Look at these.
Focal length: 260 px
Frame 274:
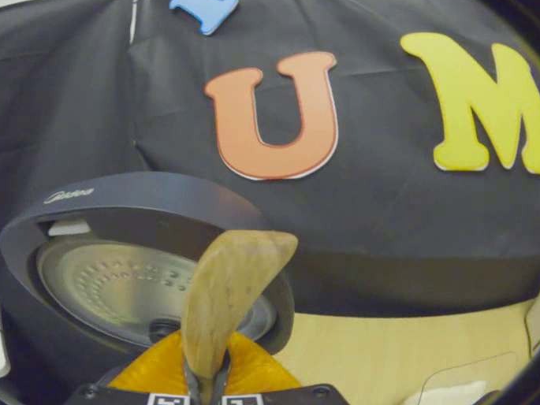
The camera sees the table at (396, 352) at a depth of 37.4cm.
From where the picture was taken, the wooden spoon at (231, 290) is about 8.6cm away.
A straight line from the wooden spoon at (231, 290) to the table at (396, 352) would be 48.1cm long.
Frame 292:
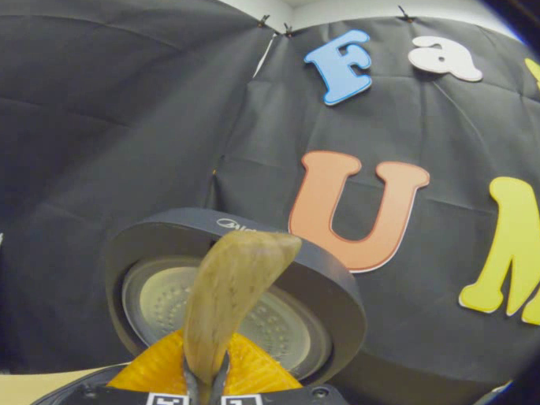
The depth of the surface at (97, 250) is 75.9cm.
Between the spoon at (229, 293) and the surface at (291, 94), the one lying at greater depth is the surface at (291, 94).
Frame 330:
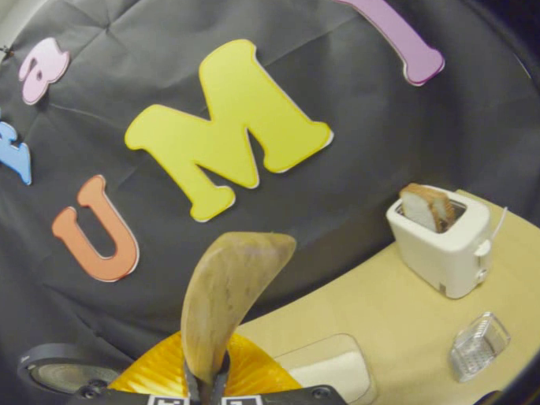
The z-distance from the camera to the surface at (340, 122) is 47.4cm.
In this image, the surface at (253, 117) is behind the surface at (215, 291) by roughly 39.6cm.
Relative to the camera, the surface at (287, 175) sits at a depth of 52.4cm.
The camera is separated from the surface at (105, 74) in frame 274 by 67.0cm.
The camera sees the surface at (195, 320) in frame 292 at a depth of 8.4cm.
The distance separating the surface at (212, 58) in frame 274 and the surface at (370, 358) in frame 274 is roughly 86.9cm.
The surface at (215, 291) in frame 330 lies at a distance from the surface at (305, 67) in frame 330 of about 49.4cm.
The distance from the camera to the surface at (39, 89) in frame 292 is 57.5cm.
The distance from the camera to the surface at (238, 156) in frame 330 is 51.4cm.
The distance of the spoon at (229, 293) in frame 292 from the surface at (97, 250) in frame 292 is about 90.9cm.
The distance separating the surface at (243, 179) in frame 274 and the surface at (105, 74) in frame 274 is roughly 66.0cm.
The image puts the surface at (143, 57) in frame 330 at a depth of 44.1cm.
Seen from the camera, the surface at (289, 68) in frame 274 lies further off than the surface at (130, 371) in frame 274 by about 45.1cm.
